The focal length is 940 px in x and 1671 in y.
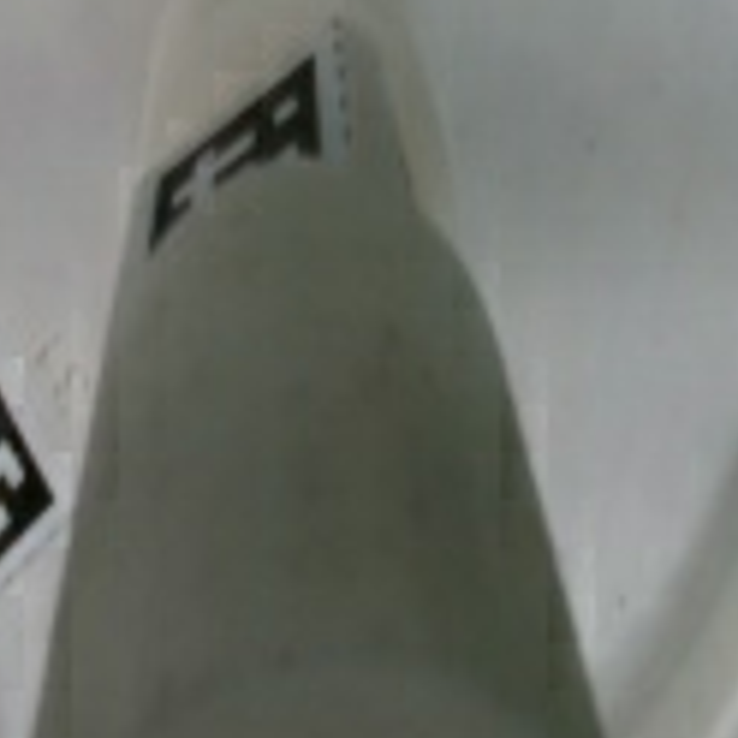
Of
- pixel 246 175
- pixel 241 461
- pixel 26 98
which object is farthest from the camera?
pixel 26 98

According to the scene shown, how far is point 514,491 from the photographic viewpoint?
0.07m

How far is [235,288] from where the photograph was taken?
0.07 metres

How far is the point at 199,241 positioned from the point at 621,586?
0.372ft

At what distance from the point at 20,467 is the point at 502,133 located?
8.4 centimetres

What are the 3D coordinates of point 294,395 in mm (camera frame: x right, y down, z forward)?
(-5, 1, 64)

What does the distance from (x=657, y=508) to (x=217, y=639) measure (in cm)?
13.0

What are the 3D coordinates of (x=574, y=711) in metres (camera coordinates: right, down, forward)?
(0.012, 0.012, 0.059)

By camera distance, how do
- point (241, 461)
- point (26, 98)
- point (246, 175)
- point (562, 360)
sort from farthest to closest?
point (562, 360) → point (26, 98) → point (246, 175) → point (241, 461)

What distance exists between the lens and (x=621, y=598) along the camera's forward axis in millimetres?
173

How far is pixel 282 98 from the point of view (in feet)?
0.33

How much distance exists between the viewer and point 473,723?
52mm

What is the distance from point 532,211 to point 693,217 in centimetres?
2.6

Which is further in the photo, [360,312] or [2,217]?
[2,217]

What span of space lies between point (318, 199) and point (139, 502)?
0.02 metres

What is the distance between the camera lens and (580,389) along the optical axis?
0.528 ft

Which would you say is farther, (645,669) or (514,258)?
(645,669)

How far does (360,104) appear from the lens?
3.80 inches

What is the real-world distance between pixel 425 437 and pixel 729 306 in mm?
110

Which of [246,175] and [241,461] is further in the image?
[246,175]

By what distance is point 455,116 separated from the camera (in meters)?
0.14

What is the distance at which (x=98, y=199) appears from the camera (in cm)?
14.3

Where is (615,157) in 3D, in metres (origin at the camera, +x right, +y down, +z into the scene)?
(0.039, -0.019, 0.150)
